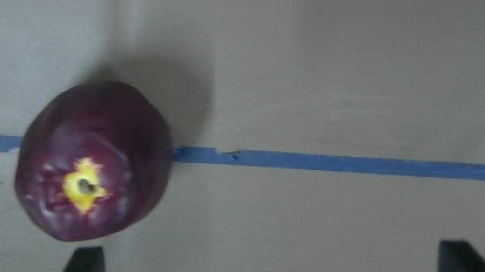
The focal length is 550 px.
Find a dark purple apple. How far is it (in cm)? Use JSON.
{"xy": [96, 153], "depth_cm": 24.3}
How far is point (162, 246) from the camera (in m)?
0.329
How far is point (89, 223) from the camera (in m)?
0.247
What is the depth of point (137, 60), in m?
0.304
